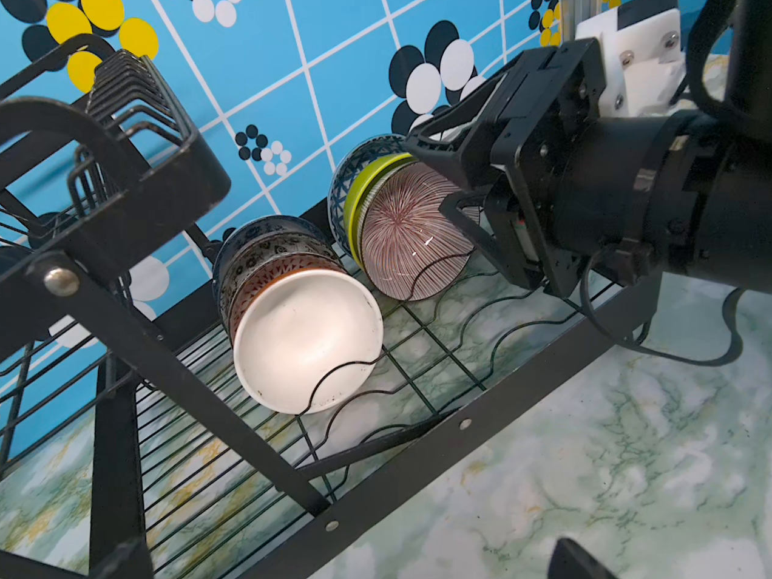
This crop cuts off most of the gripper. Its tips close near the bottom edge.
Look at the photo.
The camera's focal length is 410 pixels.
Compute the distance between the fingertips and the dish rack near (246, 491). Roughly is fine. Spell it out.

eleven inches

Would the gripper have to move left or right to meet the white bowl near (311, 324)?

left

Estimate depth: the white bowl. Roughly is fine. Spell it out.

fourteen inches

